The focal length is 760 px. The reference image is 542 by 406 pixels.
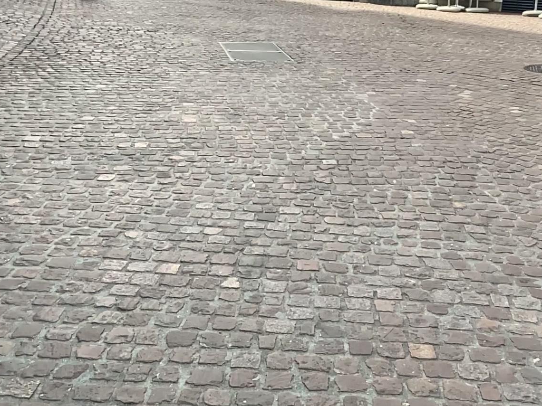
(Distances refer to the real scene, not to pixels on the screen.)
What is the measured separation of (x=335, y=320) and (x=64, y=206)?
1658 millimetres

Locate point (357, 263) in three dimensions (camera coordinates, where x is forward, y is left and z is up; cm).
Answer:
(326, -37, -26)

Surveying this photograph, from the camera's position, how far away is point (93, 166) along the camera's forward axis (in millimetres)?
4393

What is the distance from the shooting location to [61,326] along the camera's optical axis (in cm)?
268

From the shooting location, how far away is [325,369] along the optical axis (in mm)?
2450

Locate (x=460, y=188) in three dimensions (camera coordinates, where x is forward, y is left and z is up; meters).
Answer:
(4.31, -1.09, 0.08)

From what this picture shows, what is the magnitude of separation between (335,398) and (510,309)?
3.06 feet

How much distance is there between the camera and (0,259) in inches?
126

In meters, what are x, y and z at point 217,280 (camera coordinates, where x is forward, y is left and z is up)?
(3.04, 0.21, -0.31)

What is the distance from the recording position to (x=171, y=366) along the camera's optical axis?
245 centimetres

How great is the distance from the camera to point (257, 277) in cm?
309

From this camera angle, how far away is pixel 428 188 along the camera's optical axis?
4.29 meters

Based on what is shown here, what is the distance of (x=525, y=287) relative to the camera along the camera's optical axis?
3053 mm

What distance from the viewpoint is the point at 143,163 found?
4.49 meters
